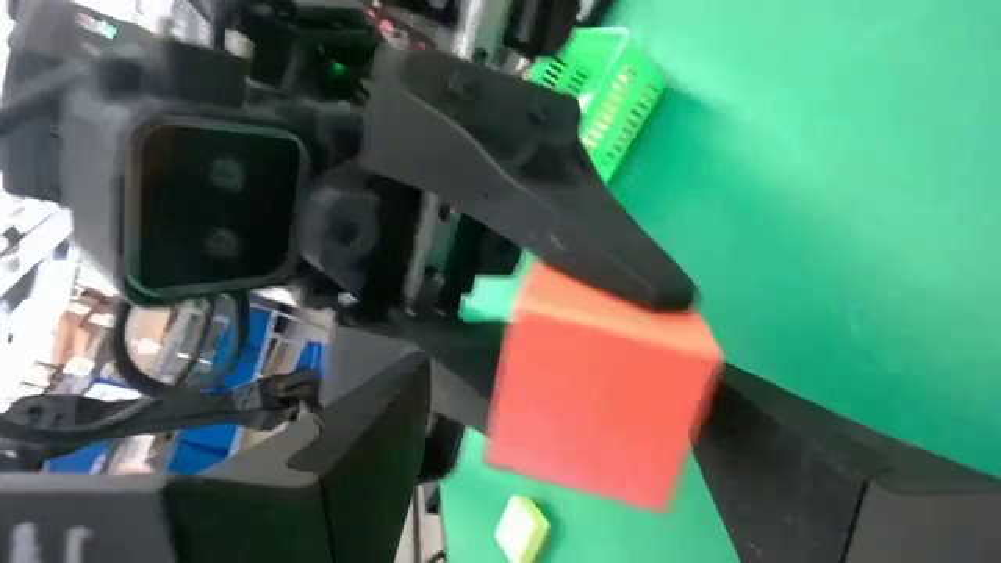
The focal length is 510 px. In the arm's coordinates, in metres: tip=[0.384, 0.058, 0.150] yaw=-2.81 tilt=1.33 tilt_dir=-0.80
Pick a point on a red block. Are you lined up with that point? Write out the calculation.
Red block: pixel (602, 383)
Where the gripper would land if it went straight down: (933, 495)
Error right in the picture: about 0.021 m, ignoring height (the point only appears left of the landing spot because of the viewpoint)
Error up in the picture: about -0.016 m, ignoring height (the point only appears above the landing spot because of the viewpoint)
Picture right, in the arm's axes = (cos(yaw), sin(yaw)) = (cos(-2.81), sin(-2.81)) = (-0.946, -0.326)
Picture up, in the arm's axes = (-sin(yaw), cos(yaw)) = (0.326, -0.946)
Move = error right * picture right + error up * picture up = 0.021 * (-0.946, -0.326) + (-0.016) * (0.326, -0.946) = (-0.025, 0.008) m
New position = tip + move = (0.384, 0.058) + (-0.025, 0.008) = (0.359, 0.066) m
Length of the move = sqrt((-0.025)^2 + 0.008^2) = 0.026 m
Lined up (within 0.02 m)? 0.026 >= 0.02, so no
